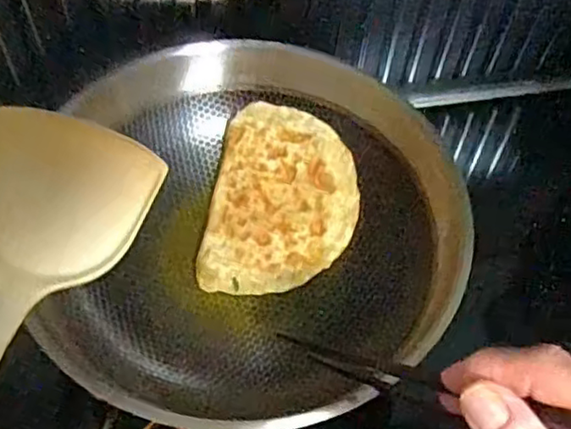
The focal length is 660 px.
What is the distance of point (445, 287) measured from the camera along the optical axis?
1.536 ft

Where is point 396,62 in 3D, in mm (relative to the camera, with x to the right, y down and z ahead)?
(116, -159, 687)

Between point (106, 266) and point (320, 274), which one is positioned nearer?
point (106, 266)

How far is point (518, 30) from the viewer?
68.0 centimetres

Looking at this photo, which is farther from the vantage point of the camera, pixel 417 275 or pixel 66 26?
pixel 66 26

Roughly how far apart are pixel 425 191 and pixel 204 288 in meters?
0.194

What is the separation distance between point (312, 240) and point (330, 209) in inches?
1.36

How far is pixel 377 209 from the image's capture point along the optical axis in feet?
1.845

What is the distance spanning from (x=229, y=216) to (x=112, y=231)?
0.206 metres

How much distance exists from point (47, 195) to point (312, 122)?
0.302 m

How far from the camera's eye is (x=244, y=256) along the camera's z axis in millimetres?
535

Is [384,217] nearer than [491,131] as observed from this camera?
Yes

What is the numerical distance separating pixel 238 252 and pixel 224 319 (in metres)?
0.059

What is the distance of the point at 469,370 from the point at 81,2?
1.469 ft

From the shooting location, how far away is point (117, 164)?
353 mm

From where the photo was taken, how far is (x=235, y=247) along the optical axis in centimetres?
53.8

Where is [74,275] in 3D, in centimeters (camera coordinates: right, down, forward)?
(-11.0, 3.2, 34.3)

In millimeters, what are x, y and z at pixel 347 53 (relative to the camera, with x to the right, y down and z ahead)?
(61, -157, 643)

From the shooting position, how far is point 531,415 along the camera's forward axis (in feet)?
0.798

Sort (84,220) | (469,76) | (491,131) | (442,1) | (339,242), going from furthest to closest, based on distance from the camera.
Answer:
(491,131) → (469,76) → (442,1) → (339,242) → (84,220)

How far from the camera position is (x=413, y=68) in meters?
0.697

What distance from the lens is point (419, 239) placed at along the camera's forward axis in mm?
531

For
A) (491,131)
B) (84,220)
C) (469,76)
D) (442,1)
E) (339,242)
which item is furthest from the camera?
(491,131)
